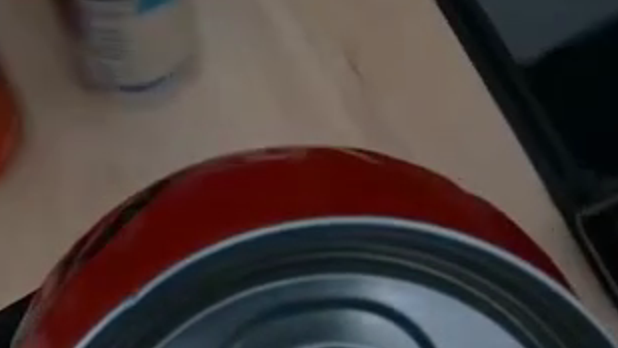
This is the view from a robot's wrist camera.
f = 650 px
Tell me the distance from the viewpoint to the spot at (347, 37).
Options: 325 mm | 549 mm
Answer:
325 mm
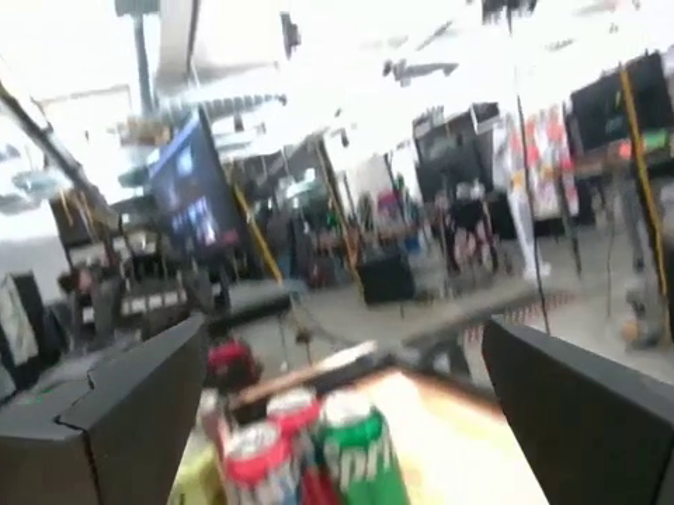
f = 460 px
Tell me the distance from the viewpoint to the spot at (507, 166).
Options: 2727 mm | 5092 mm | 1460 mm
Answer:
5092 mm
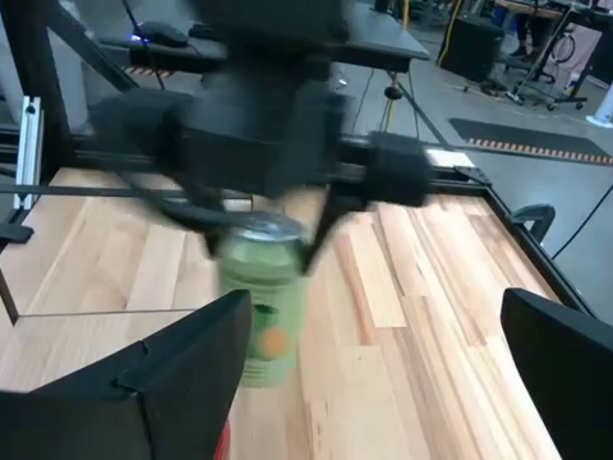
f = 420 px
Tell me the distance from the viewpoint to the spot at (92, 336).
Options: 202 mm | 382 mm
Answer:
382 mm
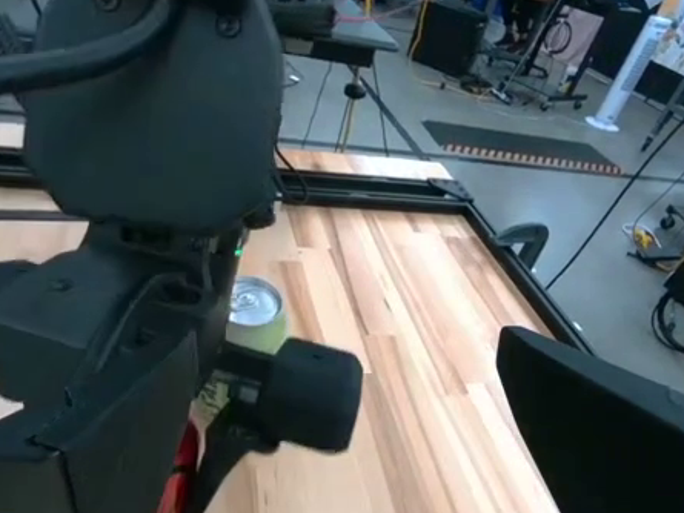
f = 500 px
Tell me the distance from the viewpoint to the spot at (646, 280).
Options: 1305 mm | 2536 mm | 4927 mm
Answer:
2536 mm
